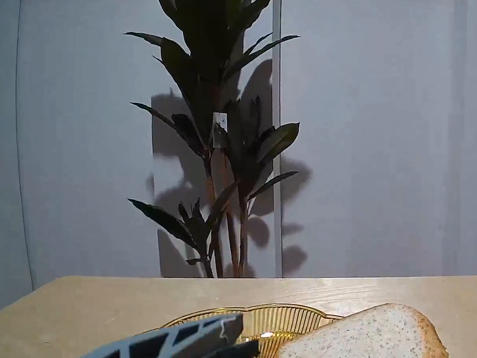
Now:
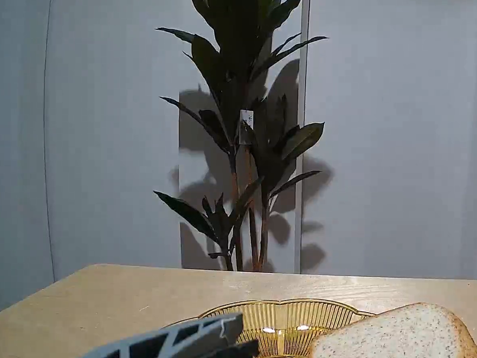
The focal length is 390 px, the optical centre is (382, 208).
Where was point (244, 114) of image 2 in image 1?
[217, 117]
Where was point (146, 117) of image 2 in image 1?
[119, 124]
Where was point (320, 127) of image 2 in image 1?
[295, 127]
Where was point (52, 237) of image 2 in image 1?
[29, 250]
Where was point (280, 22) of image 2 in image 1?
[250, 22]
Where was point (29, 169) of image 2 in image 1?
[3, 182]
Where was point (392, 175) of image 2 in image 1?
[371, 173]
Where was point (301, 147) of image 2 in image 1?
[277, 148]
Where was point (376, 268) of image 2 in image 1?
[359, 267]
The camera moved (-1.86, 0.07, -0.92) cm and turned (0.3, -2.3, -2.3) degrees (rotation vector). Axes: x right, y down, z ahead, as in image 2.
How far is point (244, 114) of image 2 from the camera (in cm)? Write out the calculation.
Match in image 1: (217, 117)
Lens distortion: small
Without the rotation = (217, 117) rotated by (-0.3, 2.3, 2.3) degrees = (239, 114)
Parallax in x = 239 - 244 = -5 px, too small to triangulate
Estimated depth ~ 139.7 cm
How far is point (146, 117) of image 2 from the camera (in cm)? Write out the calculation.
Match in image 1: (119, 124)
Lens distortion: too large to triangulate
Estimated depth ~ 168.9 cm
